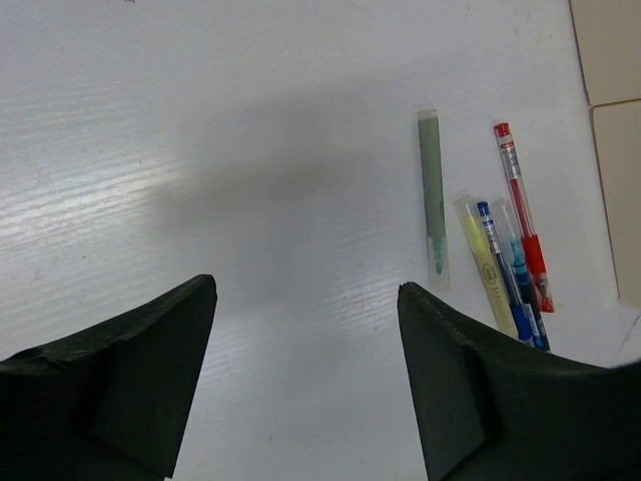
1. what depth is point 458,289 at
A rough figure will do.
28 cm, roughly.
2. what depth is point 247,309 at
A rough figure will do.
24 cm, roughly.
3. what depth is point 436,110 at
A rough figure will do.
25 cm, roughly.
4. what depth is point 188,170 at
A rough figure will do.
22 cm, roughly.
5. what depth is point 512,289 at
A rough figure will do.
29 cm, roughly.
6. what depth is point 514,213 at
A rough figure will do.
28 cm, roughly.
